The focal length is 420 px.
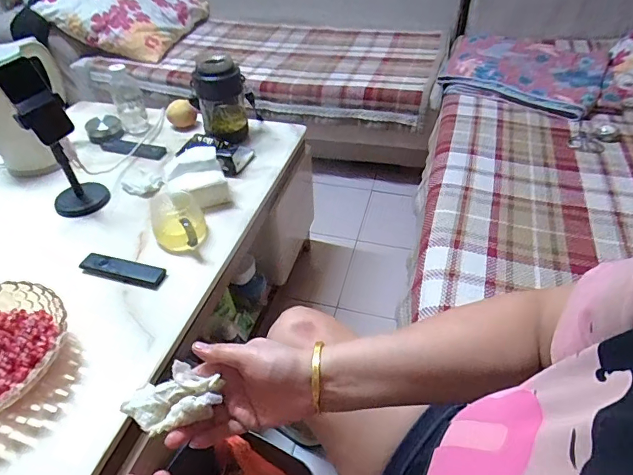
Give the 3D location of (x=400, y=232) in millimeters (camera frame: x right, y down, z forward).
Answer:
(352, -22, 1788)

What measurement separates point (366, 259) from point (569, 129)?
0.740m

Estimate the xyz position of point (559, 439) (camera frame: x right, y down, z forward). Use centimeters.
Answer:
(12.7, 10.5, 22.2)

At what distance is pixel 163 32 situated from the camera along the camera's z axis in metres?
1.761

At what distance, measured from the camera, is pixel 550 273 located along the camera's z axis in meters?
0.827

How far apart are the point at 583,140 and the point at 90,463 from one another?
1.401 metres

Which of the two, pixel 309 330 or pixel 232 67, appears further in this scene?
pixel 232 67

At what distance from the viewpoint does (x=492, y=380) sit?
1.254 ft

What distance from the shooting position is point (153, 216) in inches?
30.75

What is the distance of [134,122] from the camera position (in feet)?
3.705

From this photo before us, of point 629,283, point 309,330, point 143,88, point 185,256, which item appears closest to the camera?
point 629,283

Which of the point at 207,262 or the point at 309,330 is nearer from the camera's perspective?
the point at 309,330

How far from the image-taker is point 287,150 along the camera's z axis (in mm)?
1081

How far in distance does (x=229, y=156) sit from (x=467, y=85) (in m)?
0.993

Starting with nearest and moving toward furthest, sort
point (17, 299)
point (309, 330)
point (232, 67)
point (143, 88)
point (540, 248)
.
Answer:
point (309, 330) → point (17, 299) → point (540, 248) → point (232, 67) → point (143, 88)

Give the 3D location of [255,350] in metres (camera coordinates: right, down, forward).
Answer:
(-0.058, 0.107, 0.403)

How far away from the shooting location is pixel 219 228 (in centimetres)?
84.9

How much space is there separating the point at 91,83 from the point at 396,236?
1.376m

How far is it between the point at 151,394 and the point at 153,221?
456 millimetres

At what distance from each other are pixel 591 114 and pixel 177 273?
136.2 cm

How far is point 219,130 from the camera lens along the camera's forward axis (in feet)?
3.495

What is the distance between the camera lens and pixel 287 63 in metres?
1.661

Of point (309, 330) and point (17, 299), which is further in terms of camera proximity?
point (17, 299)
